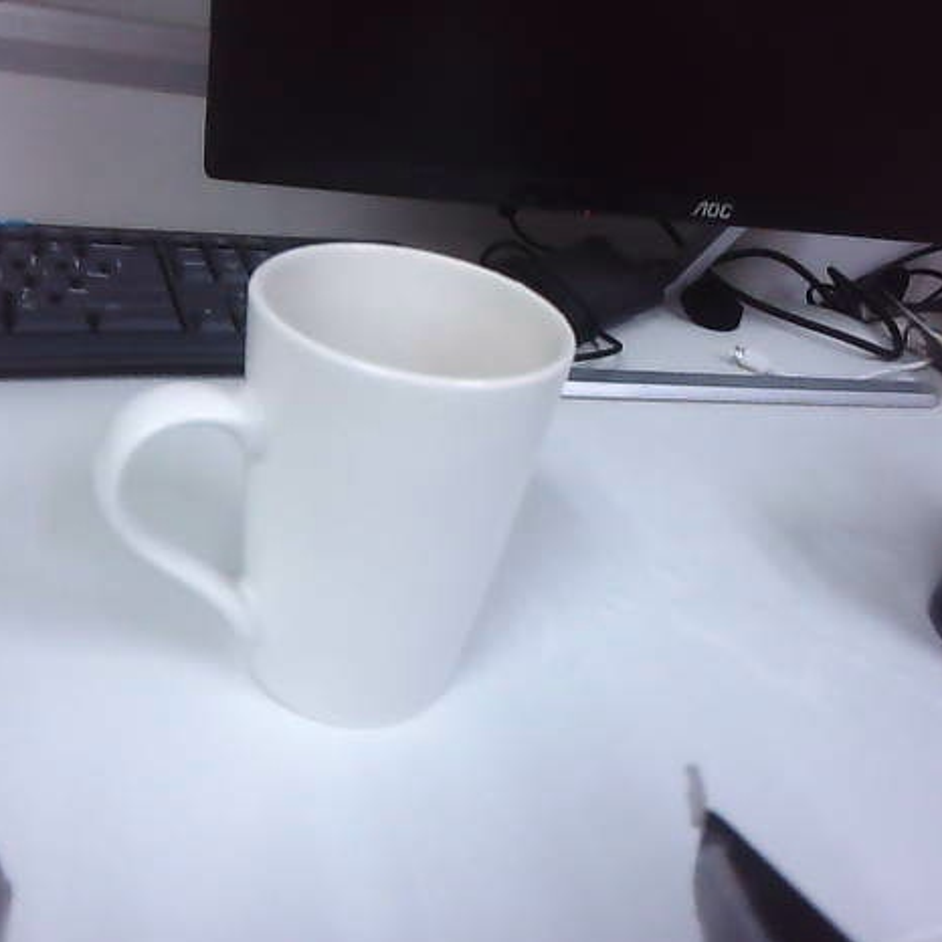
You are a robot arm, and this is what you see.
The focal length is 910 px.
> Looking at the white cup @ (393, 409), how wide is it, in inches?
Roughly 4.0 in
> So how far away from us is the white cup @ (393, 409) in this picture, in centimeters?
Roughly 20.8 cm
